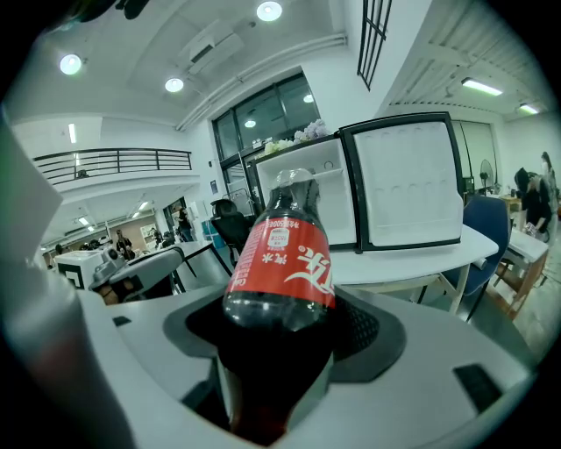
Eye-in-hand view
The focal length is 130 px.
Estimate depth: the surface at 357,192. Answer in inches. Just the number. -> 16.2
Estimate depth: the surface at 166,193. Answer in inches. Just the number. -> 155.2
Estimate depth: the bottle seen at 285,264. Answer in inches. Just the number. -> 2.9
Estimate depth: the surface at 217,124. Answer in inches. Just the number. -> 150.0
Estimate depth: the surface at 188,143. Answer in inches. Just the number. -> 154.7
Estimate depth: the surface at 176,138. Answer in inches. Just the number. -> 139.5
